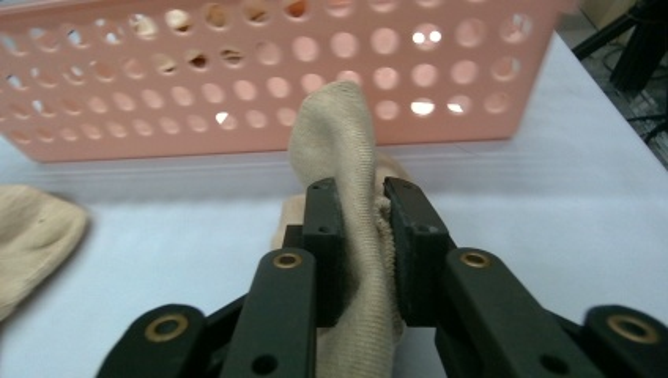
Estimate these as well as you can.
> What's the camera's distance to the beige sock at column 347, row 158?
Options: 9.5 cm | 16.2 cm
9.5 cm
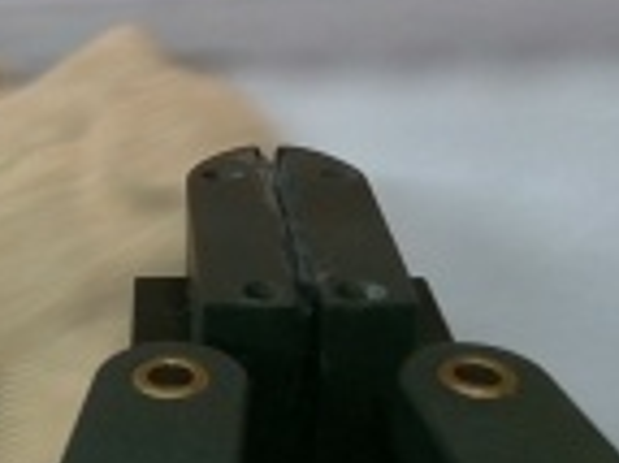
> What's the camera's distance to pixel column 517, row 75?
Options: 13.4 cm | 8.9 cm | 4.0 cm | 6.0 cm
13.4 cm
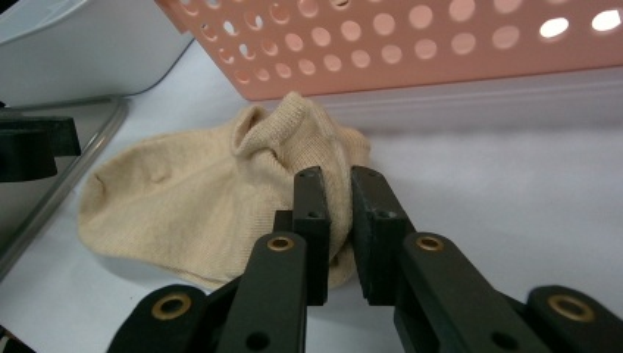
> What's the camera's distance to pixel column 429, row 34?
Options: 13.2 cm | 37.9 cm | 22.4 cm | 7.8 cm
13.2 cm
